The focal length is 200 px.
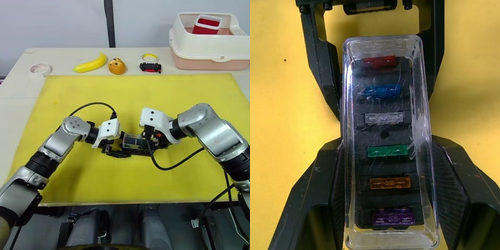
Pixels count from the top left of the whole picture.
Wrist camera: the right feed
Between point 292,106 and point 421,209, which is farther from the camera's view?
point 292,106

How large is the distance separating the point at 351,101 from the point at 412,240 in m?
0.065

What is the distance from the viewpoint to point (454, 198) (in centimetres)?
6.5

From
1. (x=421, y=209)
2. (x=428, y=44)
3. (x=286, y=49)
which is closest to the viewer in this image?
(x=421, y=209)

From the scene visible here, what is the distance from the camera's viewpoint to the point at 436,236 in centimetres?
8.2

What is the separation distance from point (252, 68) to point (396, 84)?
0.361 feet

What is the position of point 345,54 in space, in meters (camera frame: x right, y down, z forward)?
(-0.014, -0.034, 0.096)

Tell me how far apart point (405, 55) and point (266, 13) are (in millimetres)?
123

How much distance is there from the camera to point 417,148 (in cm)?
9.2

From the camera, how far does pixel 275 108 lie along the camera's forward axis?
0.135m

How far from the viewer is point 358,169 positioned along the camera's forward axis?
90 mm

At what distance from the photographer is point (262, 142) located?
130 millimetres

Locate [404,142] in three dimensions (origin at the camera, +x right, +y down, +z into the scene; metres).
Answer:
(0.014, 0.008, 0.093)

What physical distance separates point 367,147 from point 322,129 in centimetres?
5.3

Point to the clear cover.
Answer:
(350, 104)

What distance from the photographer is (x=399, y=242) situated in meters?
0.083

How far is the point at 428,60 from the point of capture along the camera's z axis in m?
0.114

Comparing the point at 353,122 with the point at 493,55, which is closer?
the point at 353,122
